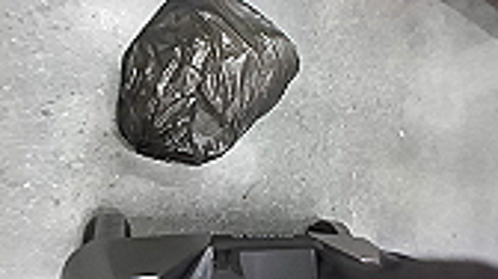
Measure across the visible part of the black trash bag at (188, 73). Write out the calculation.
Real size ≈ 25.9 cm
Edge pixels: (142, 33), (250, 126)
Size in the image = sqrt((250 - 142)^2 + (126 - 33)^2) = 143 px
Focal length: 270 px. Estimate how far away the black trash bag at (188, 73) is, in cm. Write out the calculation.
Distance from the camera = focal length * real size / size in the image = 270 * 25.9 / 143 = 48.9 cm
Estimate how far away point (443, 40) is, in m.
1.199
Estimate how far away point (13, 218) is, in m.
0.525
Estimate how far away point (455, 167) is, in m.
1.239
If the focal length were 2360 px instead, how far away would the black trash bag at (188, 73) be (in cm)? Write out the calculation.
Distance from the camera = focal length * real size / size in the image = 2360 * 25.9 / 143 = 427.4 cm
